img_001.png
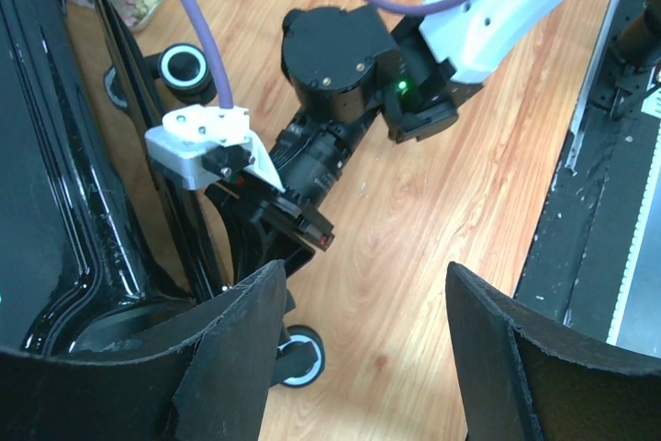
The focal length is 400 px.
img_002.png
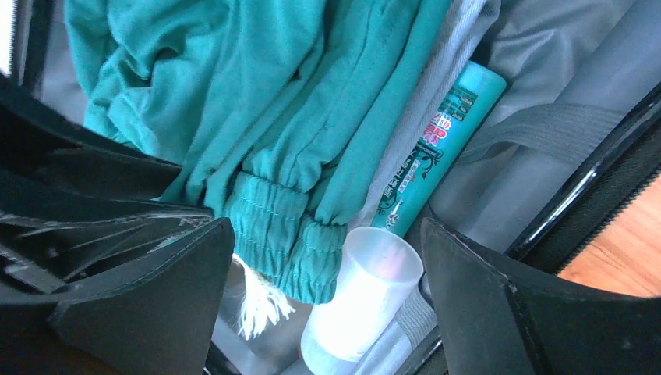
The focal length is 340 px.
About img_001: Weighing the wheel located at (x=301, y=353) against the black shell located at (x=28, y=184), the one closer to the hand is the black shell.
